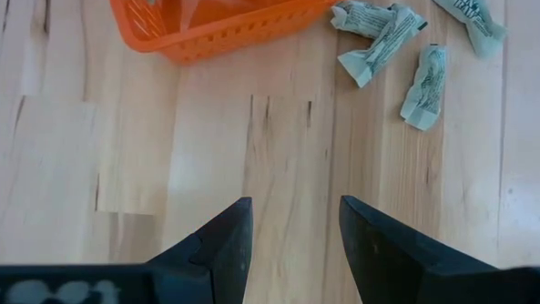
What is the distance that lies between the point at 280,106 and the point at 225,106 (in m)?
0.034

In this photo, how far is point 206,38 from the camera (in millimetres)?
140

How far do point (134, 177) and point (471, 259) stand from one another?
0.165 meters

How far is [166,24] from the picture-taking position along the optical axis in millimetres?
179

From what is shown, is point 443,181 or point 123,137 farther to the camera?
point 443,181

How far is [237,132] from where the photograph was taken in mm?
181

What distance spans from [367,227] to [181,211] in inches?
4.82

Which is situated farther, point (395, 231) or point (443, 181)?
point (443, 181)

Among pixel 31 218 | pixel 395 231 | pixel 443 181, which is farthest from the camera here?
pixel 443 181

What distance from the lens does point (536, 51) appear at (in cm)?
21.2

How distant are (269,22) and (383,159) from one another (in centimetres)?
11.1

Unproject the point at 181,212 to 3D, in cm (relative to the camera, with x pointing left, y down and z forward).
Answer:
(5.2, 3.6, 17.3)

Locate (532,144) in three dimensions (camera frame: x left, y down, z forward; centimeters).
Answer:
(-18.6, -0.5, 20.5)

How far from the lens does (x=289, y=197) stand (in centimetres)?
18.2

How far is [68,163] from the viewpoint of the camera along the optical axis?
16.8 cm

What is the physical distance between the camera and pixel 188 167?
17.6cm

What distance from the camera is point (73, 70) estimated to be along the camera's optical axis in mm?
173

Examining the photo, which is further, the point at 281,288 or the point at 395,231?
the point at 281,288

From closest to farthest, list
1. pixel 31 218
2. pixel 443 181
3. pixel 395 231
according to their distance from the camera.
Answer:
pixel 395 231 < pixel 31 218 < pixel 443 181

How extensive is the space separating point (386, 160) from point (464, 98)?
0.073m

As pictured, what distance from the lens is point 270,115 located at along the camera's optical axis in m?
0.185

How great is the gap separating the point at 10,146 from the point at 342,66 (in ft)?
0.665

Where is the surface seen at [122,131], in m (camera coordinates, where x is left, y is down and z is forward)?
(0.087, -0.012, 0.173)
